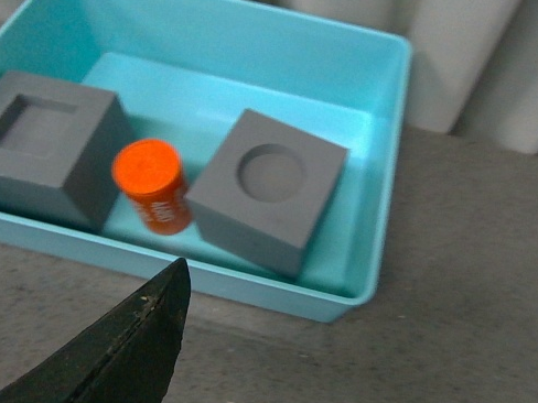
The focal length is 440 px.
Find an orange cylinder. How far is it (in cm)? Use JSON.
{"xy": [146, 169], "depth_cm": 31.2}
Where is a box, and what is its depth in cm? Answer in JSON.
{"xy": [256, 202], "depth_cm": 30.8}
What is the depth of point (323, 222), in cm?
38.8
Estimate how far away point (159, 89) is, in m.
0.45
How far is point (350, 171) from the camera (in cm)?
42.6
